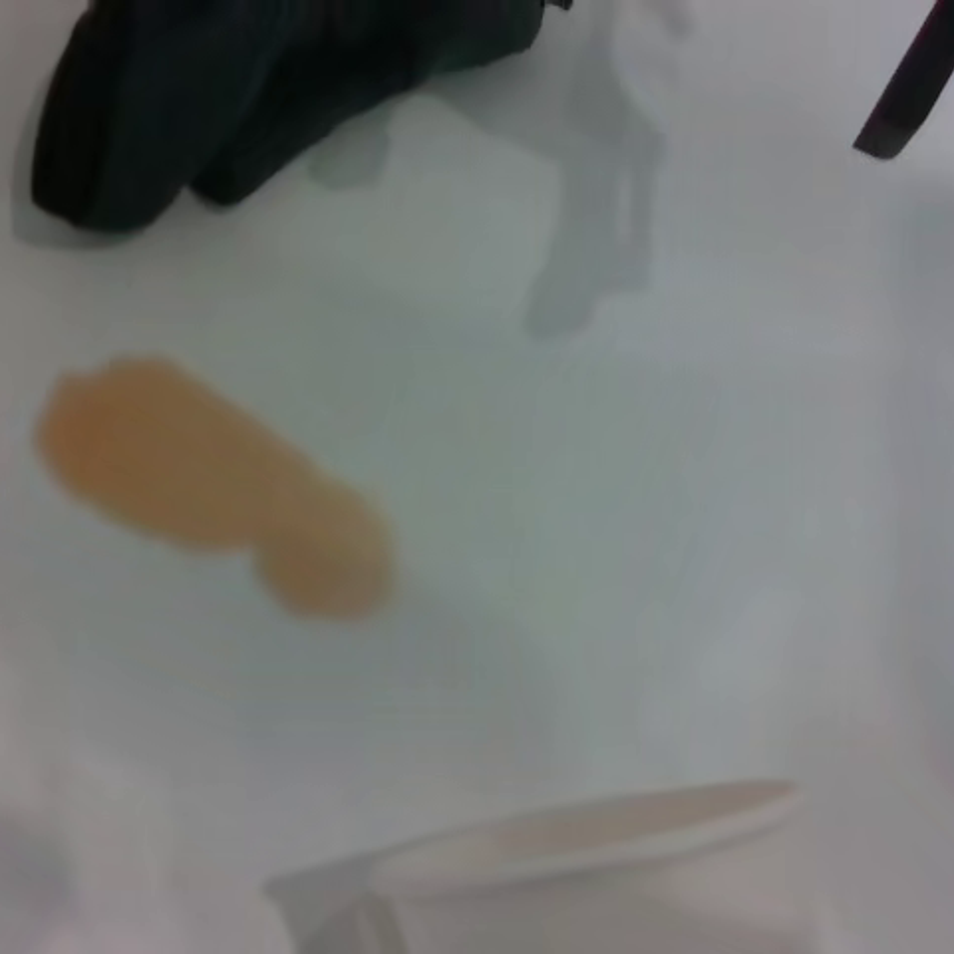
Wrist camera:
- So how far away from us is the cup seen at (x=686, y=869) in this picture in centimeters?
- About 24.5 centimeters.
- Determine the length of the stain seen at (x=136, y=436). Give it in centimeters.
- About 8.0 centimeters, I think.
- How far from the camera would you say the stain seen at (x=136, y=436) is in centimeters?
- Maybe 24.7 centimeters.
